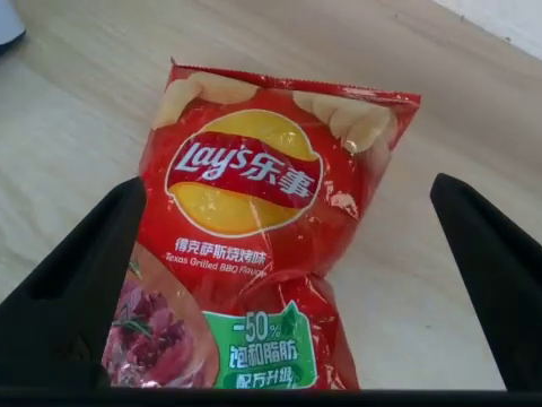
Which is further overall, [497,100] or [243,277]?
[497,100]

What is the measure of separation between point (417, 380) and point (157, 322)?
172 mm

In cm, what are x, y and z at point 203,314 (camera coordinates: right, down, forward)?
(-3.0, 4.9, 16.1)

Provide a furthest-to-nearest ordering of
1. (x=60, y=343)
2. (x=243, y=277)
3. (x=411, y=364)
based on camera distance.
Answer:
(x=411, y=364), (x=243, y=277), (x=60, y=343)

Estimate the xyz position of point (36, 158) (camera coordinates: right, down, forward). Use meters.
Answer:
(-0.155, -0.029, 0.237)

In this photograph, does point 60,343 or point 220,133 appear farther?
point 220,133

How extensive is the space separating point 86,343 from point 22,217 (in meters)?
0.18

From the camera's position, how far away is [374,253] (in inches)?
10.36

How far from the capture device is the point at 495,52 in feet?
1.21

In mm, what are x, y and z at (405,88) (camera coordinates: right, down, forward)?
(121, -103, 334)

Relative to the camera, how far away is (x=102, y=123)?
256 millimetres

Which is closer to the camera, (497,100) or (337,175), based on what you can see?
(337,175)

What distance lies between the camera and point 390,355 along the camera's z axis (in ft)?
0.78

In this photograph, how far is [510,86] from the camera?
363 millimetres

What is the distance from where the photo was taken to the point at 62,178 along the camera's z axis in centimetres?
23.6

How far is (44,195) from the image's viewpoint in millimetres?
230

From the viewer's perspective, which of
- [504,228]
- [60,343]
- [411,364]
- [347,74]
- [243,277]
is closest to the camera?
[60,343]

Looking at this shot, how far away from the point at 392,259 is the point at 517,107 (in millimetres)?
219

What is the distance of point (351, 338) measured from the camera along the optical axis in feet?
0.78

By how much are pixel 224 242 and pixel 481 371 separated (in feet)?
0.68

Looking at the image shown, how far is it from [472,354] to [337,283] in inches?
4.16

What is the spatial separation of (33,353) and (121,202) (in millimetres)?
49

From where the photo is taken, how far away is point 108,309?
0.09 metres
